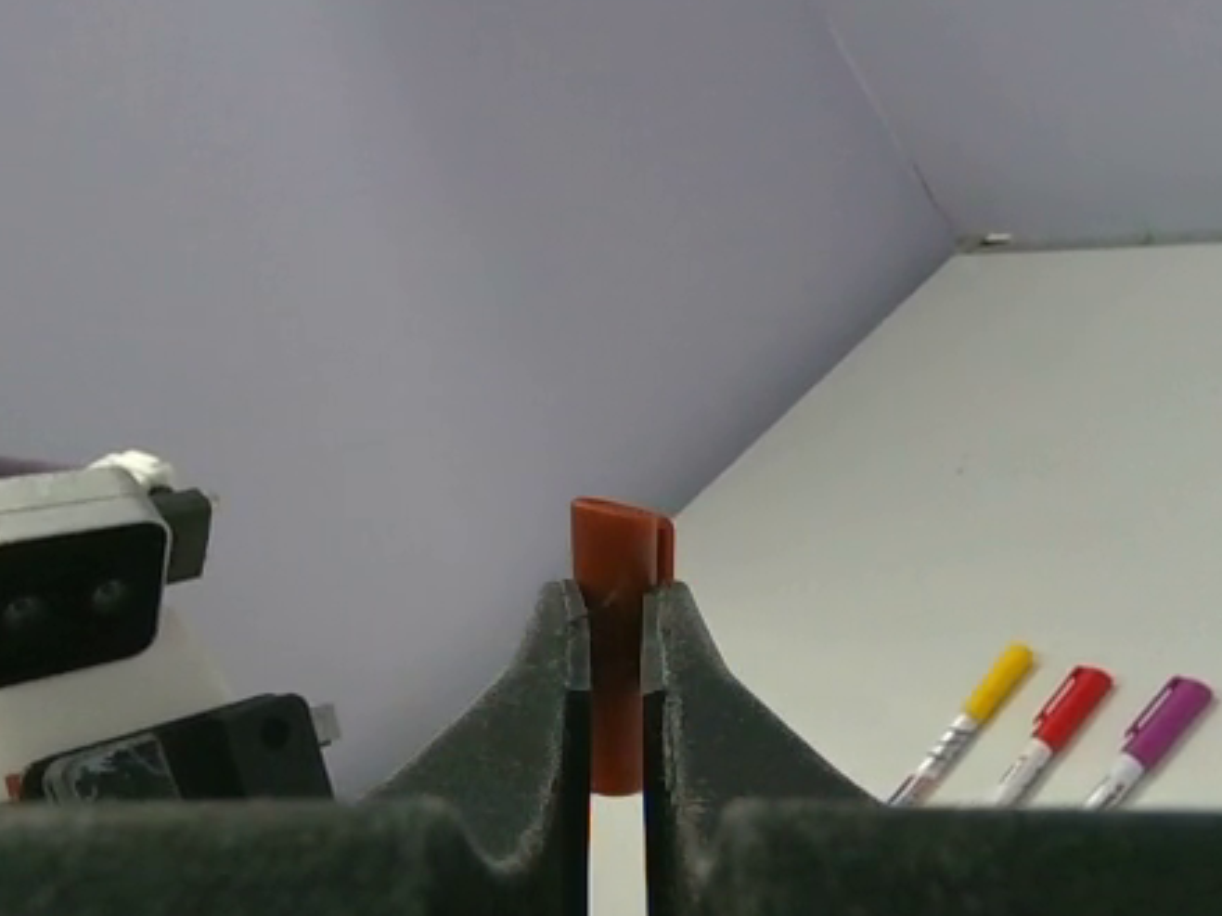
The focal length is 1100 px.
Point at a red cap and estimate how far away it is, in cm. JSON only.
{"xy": [1084, 689], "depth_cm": 44.5}
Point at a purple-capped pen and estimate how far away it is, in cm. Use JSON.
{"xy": [1181, 703], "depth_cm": 41.3}
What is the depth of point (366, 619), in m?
0.80
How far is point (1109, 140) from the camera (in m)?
0.72
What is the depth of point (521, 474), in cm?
82.0
